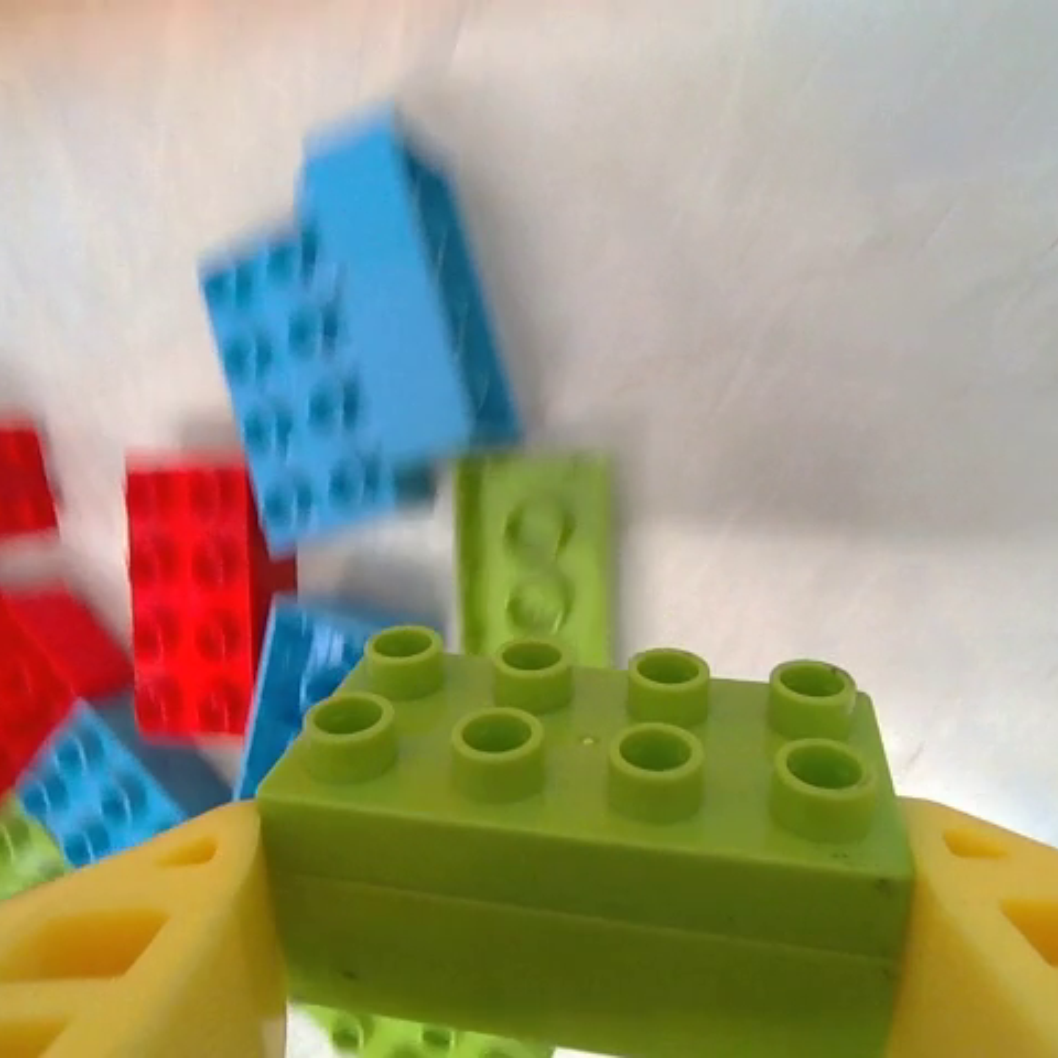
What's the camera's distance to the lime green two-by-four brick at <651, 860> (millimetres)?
Depth: 74 mm.
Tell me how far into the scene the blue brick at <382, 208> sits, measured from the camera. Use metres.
It's about 0.161 m away.
